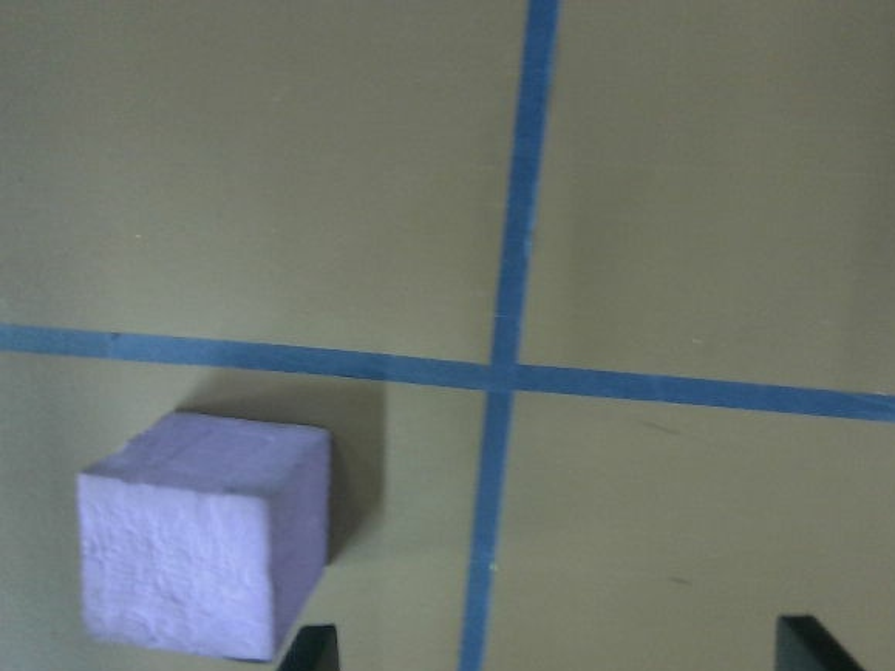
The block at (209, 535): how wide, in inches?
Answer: 3.4 in.
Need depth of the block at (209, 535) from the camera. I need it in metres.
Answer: 0.204 m.
